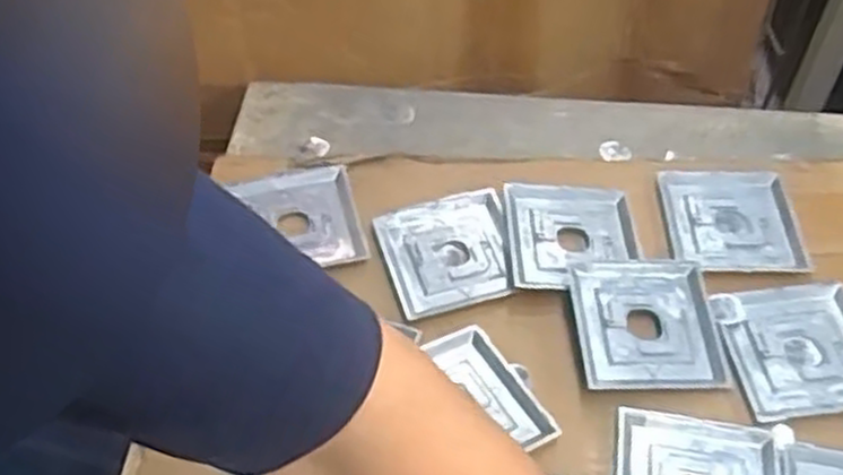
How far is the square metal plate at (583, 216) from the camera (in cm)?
59.4
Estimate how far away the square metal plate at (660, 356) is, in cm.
54.5
